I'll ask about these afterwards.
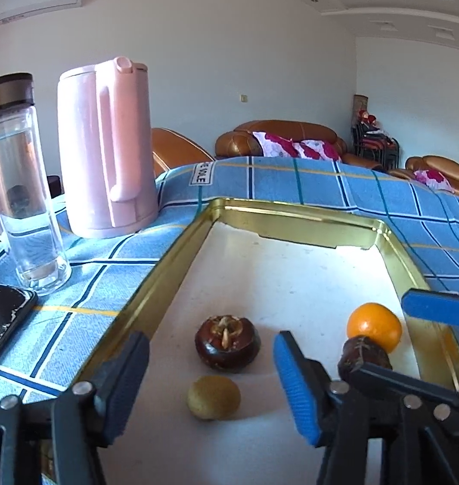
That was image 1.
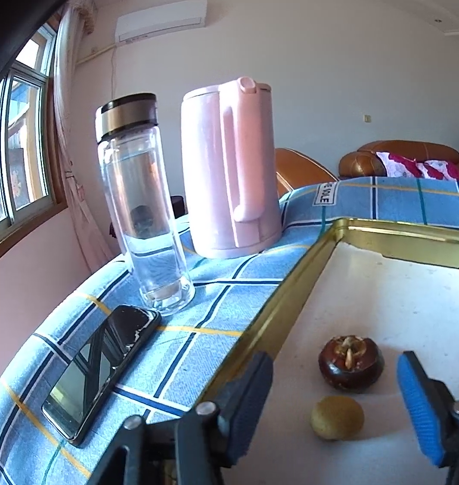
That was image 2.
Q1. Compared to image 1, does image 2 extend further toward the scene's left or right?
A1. left

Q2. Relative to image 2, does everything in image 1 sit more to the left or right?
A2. left

